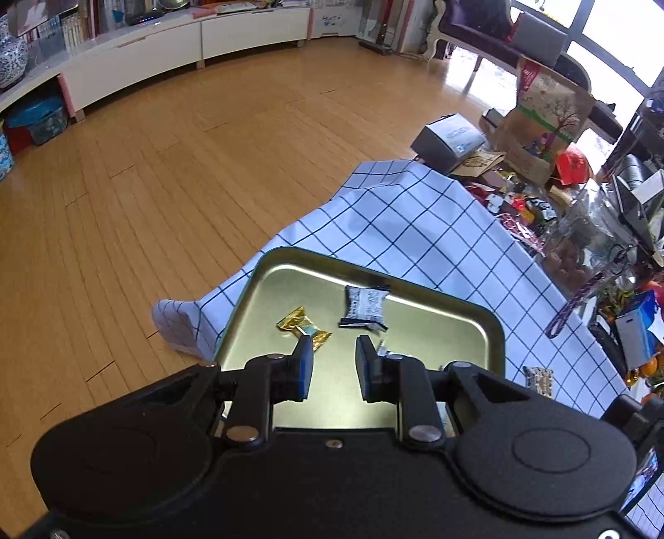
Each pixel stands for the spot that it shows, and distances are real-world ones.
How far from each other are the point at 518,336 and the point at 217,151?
983 millimetres

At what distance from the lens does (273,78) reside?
129.8 centimetres

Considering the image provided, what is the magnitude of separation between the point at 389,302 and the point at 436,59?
99.59 inches

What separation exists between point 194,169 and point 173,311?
66.2cm

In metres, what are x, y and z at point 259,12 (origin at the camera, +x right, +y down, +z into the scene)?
(-0.418, -1.427, 1.233)

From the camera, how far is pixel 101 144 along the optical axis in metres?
0.889

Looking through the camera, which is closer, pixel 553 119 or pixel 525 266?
pixel 525 266

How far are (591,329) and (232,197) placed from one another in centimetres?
89.5

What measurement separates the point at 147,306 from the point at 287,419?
1.696ft

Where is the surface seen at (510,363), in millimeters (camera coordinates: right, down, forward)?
(231, 123, 349)

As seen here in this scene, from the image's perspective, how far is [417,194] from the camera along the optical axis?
16.41 inches

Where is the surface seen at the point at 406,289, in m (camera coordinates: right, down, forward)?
(0.085, 0.023, 0.364)

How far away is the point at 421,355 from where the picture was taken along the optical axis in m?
0.340

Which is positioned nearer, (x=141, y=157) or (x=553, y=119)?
(x=553, y=119)

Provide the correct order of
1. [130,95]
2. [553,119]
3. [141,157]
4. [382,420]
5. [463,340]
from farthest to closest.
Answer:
[130,95], [141,157], [553,119], [463,340], [382,420]

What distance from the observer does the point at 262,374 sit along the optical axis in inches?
3.46

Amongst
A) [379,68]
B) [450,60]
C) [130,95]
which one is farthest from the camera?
[450,60]

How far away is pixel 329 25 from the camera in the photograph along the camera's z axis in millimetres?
1743

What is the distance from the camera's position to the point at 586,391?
12.98 inches

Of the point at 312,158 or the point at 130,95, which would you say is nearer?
the point at 312,158

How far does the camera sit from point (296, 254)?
36.3 cm

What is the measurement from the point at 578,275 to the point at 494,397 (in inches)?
18.29

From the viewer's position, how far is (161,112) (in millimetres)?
1033
